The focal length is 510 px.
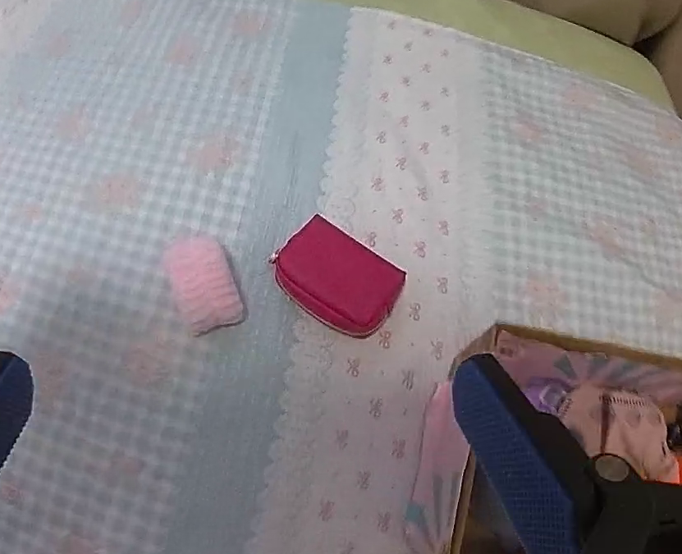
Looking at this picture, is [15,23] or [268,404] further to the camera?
[15,23]

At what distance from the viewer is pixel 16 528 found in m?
0.313

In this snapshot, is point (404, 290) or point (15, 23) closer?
point (404, 290)

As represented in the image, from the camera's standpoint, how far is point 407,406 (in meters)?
0.410

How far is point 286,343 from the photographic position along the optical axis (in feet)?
1.373

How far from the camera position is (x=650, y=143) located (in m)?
0.574

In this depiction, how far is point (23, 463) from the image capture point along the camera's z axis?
336mm

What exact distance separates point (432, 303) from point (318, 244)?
0.116 metres

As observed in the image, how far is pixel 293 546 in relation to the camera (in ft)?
1.141

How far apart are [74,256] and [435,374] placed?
33.5 cm

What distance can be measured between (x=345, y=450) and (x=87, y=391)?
0.213m

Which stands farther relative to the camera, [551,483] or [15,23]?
[15,23]

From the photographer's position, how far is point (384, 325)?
434mm

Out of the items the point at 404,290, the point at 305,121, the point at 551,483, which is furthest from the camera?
the point at 305,121

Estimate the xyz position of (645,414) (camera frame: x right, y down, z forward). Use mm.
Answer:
(259, 120, 360)

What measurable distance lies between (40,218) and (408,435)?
38.6cm

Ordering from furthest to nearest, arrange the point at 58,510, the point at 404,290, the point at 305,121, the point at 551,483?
1. the point at 305,121
2. the point at 404,290
3. the point at 58,510
4. the point at 551,483

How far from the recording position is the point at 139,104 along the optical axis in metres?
0.489

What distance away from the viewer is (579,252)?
48.6 cm

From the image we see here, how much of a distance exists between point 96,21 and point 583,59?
679 mm

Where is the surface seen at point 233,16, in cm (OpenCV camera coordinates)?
(-12.4, -32.0, 55.8)

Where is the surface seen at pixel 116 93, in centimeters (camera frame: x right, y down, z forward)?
(-24.3, -19.9, 49.1)

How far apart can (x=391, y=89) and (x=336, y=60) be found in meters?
0.074
